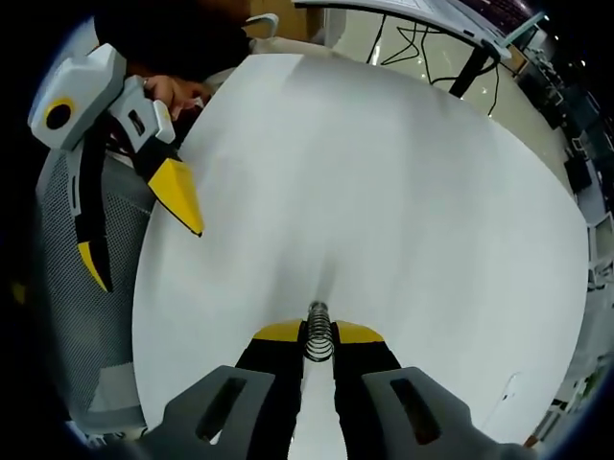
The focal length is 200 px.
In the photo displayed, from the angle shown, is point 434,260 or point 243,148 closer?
point 434,260

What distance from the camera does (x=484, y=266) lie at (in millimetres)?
177

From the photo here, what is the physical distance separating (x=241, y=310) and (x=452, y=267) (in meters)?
0.219

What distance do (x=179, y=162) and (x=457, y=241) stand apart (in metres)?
0.260

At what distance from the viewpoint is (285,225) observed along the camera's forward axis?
0.623 feet

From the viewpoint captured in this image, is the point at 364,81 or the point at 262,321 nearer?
the point at 262,321

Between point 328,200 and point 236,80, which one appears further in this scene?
point 236,80

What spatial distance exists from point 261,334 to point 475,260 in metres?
0.231

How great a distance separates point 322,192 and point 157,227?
20.0cm

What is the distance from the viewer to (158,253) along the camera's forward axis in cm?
18.6

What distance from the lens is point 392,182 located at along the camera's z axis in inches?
7.77

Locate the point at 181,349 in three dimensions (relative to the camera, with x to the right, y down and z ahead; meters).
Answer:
(-0.148, 0.130, 0.164)

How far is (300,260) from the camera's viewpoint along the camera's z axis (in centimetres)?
18.3

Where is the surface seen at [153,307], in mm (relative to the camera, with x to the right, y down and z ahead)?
(-192, 88, 173)

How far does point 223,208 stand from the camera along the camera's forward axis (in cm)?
19.5

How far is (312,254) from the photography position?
184 millimetres

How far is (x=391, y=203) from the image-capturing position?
0.193 metres
